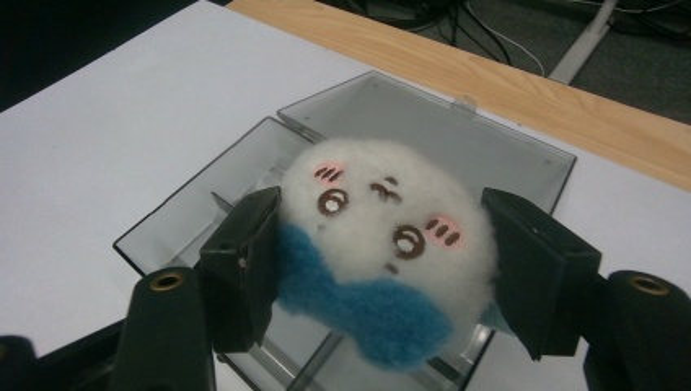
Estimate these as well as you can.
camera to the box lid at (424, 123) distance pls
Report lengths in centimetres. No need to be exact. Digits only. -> 29
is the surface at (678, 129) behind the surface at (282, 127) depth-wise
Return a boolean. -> true
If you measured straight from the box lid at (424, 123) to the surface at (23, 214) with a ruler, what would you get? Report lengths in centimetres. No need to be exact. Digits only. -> 31
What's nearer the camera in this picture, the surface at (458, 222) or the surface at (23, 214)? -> surface at (458, 222)
